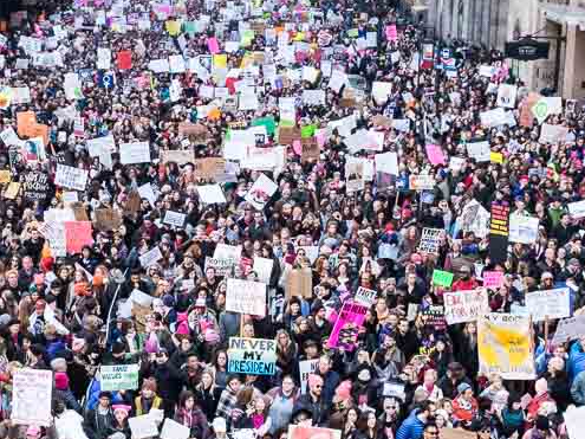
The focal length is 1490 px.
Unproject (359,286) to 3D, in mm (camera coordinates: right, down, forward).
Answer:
(815, 823, 18283)

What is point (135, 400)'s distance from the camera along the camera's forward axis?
14.9 m

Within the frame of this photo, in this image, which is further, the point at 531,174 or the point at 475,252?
the point at 531,174

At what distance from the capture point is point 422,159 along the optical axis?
90.6 feet

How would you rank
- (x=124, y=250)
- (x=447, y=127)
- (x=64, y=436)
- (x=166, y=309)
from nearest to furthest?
(x=64, y=436) < (x=166, y=309) < (x=124, y=250) < (x=447, y=127)

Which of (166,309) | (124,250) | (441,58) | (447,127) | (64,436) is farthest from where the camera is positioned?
(441,58)

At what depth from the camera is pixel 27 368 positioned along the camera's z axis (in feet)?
48.8

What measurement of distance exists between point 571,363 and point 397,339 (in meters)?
1.89

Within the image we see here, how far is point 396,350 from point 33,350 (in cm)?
406

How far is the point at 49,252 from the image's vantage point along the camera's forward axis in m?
20.3

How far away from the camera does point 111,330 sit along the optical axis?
17.7 m

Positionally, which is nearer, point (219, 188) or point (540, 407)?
point (540, 407)

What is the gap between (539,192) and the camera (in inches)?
953

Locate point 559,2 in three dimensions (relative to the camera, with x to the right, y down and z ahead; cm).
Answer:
(752, -611, 4333)

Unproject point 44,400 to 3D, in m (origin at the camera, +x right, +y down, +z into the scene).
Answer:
(-2.32, 1.69, 13.75)

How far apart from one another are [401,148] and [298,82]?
11002 mm

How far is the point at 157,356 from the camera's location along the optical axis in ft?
51.9

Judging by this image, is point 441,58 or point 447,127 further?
point 441,58

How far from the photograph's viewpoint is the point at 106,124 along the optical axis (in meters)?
31.7

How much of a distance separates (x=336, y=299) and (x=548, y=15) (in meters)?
25.0

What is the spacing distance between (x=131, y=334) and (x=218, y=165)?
857 cm

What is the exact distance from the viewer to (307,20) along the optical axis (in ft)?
220

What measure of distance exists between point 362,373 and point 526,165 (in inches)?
477
